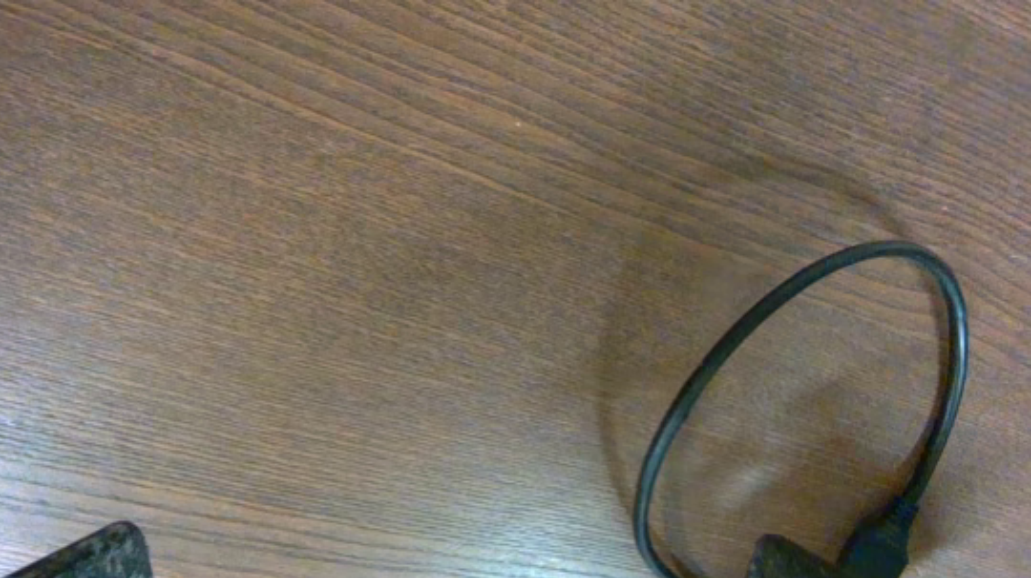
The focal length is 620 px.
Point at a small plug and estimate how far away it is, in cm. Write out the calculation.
Position in the image: (871, 561)
Edge pixels: (858, 526), (907, 555)
Size in pixels = √((907 - 858)² + (555 - 526)²) = 57 px
Actual size ≈ 2.4 cm
Distance from the camera = focal length × actual size / size in pixels = 620 × 2.4 / 57 = 26.1 cm
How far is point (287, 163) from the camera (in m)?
0.200
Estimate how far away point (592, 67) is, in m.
0.203
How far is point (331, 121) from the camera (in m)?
0.198
